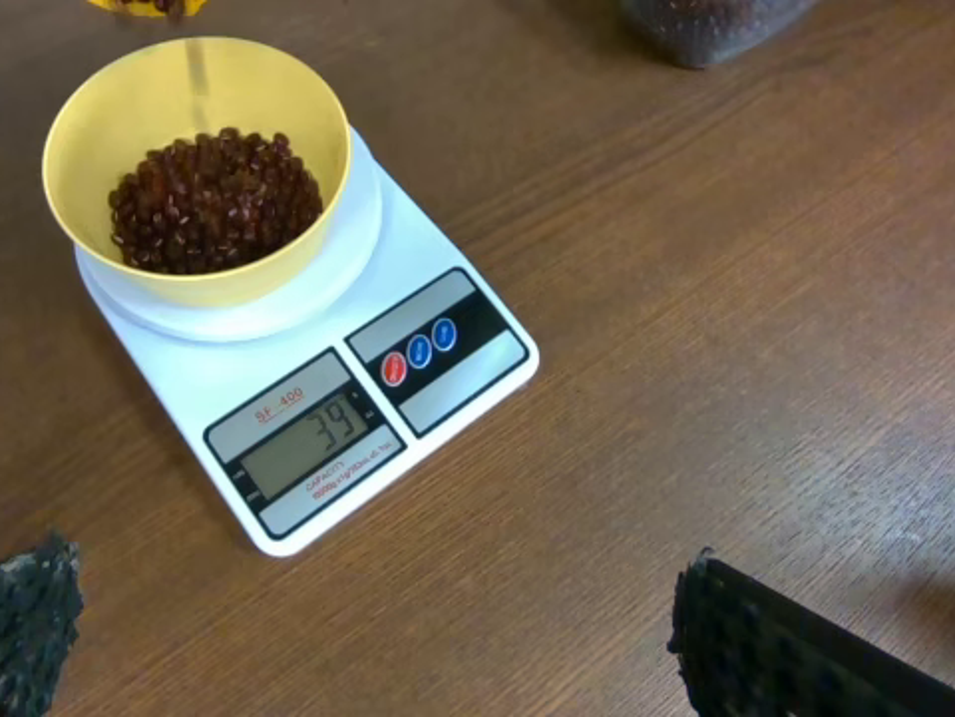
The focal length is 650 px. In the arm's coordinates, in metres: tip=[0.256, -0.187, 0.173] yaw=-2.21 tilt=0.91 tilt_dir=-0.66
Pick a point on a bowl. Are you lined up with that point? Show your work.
Bowl: at (140, 106)
Going straight down, the gripper lands at: (372, 643)
Offset right in the picture ≈ -0.107 m
Offset up in the picture ≈ 0.212 m
Picture right, in the arm's axes = (cos(yaw), sin(yaw)) = (cos(-2.21), sin(-2.21)) = (-0.597, -0.803)
Picture up, in the arm's axes = (-sin(yaw), cos(yaw)) = (0.803, -0.597)
Move = offset right * picture right + offset up * picture up = -0.107 * (-0.597, -0.803) + 0.212 * (0.803, -0.597) = (0.234, -0.041) m
Target = tip + move = (0.256, -0.187) + (0.234, -0.041) = (0.490, -0.228) m
Length of the move = sqrt(0.234^2 + (-0.041)^2) = 0.238 m
Lined up (within 0.02 m)? 0.238 >= 0.02, so no
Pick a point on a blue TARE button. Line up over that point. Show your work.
Blue TARE button: at (446, 329)
Going straight down, the gripper lands at: (372, 643)
Offset right in the picture ≈ 0.032 m
Offset up in the picture ≈ 0.132 m
Picture right, in the arm's axes = (cos(yaw), sin(yaw)) = (cos(-2.21), sin(-2.21)) = (-0.597, -0.803)
Picture up, in the arm's axes = (-sin(yaw), cos(yaw)) = (0.803, -0.597)
Move = offset right * picture right + offset up * picture up = 0.032 * (-0.597, -0.803) + 0.132 * (0.803, -0.597) = (0.087, -0.105) m
Target = tip + move = (0.256, -0.187) + (0.087, -0.105) = (0.343, -0.292) m
Length of the move = sqrt(0.087^2 + (-0.105)^2) = 0.136 m
Lined up before moving (within 0.02 m)? 0.136 >= 0.02, so no
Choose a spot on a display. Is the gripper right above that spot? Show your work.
Display: at (331, 427)
Going straight down, the gripper lands at: (372, 643)
Offset right in the picture ≈ -0.020 m
Offset up in the picture ≈ 0.085 m
Picture right, in the arm's axes = (cos(yaw), sin(yaw)) = (cos(-2.21), sin(-2.21)) = (-0.597, -0.803)
Picture up, in the arm's axes = (-sin(yaw), cos(yaw)) = (0.803, -0.597)
Move = offset right * picture right + offset up * picture up = -0.020 * (-0.597, -0.803) + 0.085 * (0.803, -0.597) = (0.080, -0.035) m
Target = tip + move = (0.256, -0.187) + (0.080, -0.035) = (0.336, -0.222) m
Length of the move = sqrt(0.080^2 + (-0.035)^2) = 0.087 m
Lined up (within 0.02 m)? 0.087 >= 0.02, so no
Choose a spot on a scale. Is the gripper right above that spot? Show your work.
Scale: at (317, 381)
Going straight down, the gripper lands at: (372, 643)
Offset right in the picture ≈ -0.026 m
Offset up in the picture ≈ 0.104 m
Picture right, in the arm's axes = (cos(yaw), sin(yaw)) = (cos(-2.21), sin(-2.21)) = (-0.597, -0.803)
Picture up, in the arm's axes = (-sin(yaw), cos(yaw)) = (0.803, -0.597)
Move = offset right * picture right + offset up * picture up = -0.026 * (-0.597, -0.803) + 0.104 * (0.803, -0.597) = (0.099, -0.041) m
Target = tip + move = (0.256, -0.187) + (0.099, -0.041) = (0.355, -0.228) m
Length of the move = sqrt(0.099^2 + (-0.041)^2) = 0.107 m
Lined up (within 0.02 m)? 0.107 >= 0.02, so no
